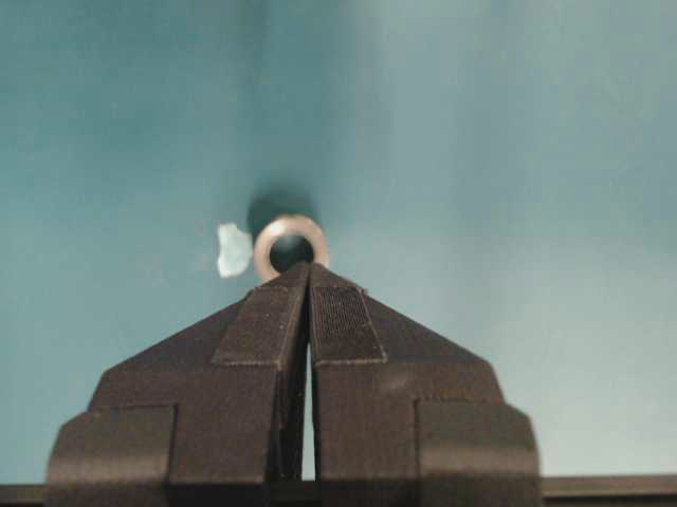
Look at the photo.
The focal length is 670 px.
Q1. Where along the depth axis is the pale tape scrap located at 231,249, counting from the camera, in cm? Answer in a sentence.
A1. The distance between the camera and the pale tape scrap located at 231,249 comes out to 20.6 cm.

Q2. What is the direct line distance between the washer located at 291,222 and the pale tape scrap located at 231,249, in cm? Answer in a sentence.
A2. The estimated distance from the pale tape scrap located at 231,249 to the washer located at 291,222 is 2.9 cm.

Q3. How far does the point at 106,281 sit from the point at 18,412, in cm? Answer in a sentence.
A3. The estimated distance from the point at 106,281 to the point at 18,412 is 5.0 cm.

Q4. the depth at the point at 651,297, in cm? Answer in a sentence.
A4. Seen from the camera, the point at 651,297 lies at a depth of 22.0 cm.

